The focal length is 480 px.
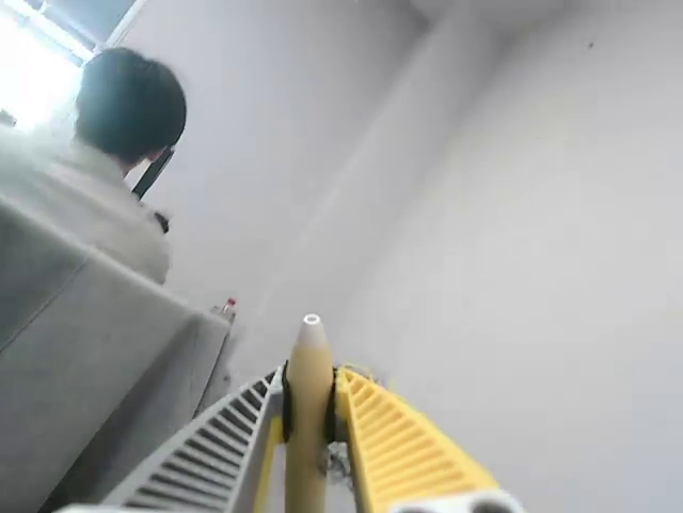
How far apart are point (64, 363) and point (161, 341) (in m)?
0.122

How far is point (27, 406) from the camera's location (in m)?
0.593

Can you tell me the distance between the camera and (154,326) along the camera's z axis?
0.675 metres

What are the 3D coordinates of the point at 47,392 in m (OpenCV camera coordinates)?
(-0.351, 0.176, 0.606)

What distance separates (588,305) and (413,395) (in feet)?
1.519

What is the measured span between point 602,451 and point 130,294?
745 mm

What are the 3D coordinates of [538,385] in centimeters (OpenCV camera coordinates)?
(39.2, 25.2, 91.9)

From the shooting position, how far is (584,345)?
88.1 cm

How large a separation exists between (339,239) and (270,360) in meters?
0.499

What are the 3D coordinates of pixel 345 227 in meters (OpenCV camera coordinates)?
(0.056, -0.089, 1.795)

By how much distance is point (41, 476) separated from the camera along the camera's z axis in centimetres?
61.4

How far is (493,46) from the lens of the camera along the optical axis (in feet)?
6.267

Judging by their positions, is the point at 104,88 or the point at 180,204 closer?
the point at 104,88

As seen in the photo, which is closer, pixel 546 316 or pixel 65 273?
pixel 65 273

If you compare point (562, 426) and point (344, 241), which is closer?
point (562, 426)

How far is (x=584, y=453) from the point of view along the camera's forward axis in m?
0.783

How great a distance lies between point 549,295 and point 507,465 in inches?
13.68

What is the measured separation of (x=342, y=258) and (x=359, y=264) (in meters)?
0.067

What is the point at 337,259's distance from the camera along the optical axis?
1783 millimetres

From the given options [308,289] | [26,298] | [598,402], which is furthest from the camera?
[308,289]

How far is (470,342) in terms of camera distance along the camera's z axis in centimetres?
112.5

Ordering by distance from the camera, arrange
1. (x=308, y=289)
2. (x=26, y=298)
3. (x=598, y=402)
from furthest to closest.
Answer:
1. (x=308, y=289)
2. (x=598, y=402)
3. (x=26, y=298)

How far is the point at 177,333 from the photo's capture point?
699 mm
